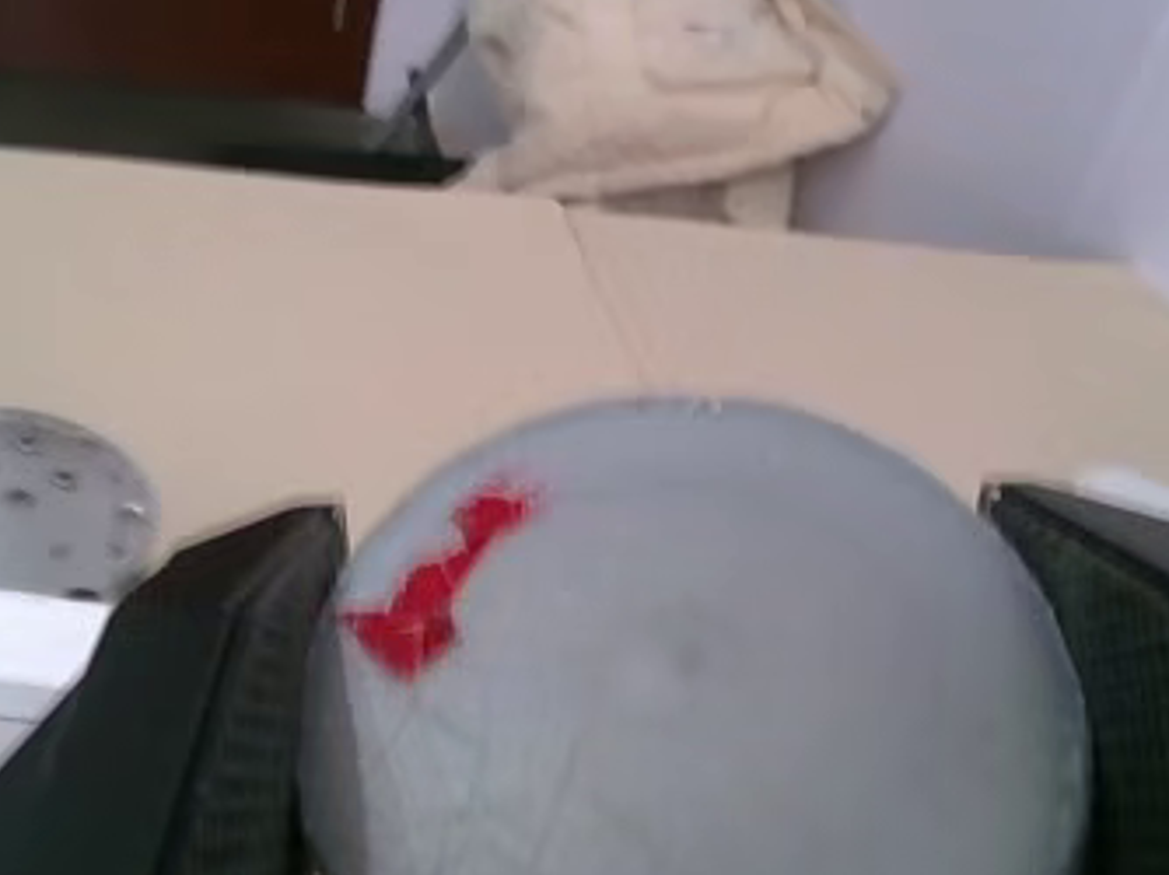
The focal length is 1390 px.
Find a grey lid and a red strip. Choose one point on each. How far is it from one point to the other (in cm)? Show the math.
Grey lid: pixel (694, 764), depth ≈ 7.8 cm
Red strip: pixel (407, 635), depth ≈ 8.5 cm
Gap across the image ≈ 1.8 cm
Depth gap = 8.5 - 7.8 = 0.7 cm
Distance = sqrt(gap across the image^2 + depth gap^2) = sqrt(1.8^2 + 0.7^2) = 1.9 cm
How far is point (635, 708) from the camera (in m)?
0.080
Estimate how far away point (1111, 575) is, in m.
0.082
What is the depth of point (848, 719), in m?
0.080
